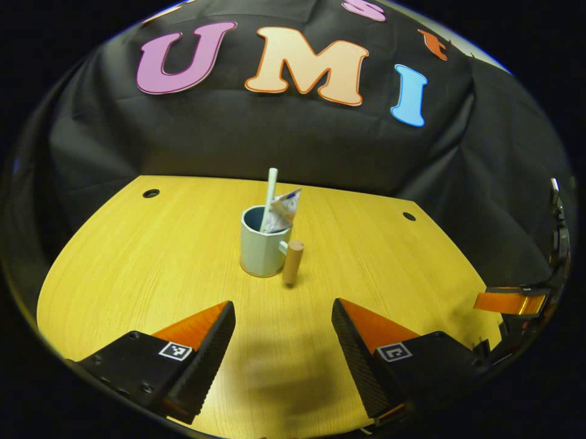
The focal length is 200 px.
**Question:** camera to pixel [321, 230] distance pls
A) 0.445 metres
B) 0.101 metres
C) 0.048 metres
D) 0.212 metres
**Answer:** A) 0.445 metres

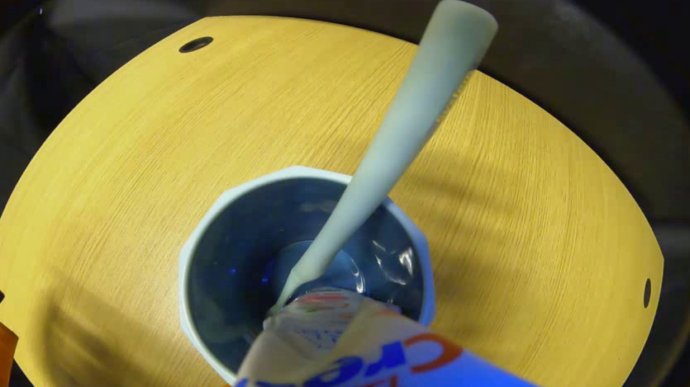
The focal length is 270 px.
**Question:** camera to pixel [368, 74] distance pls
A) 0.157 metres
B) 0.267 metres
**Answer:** B) 0.267 metres

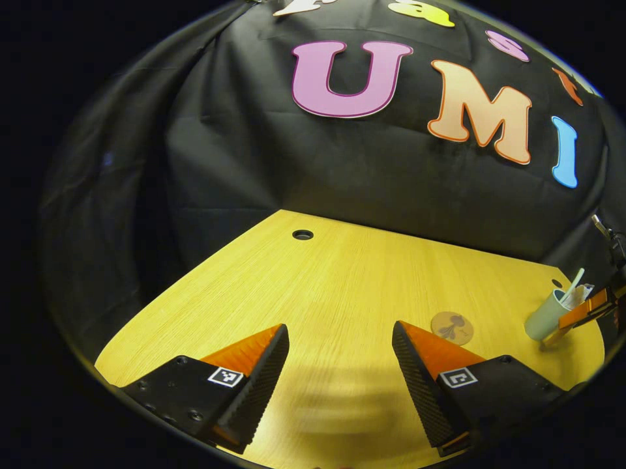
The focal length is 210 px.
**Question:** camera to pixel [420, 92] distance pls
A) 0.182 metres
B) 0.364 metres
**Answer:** B) 0.364 metres

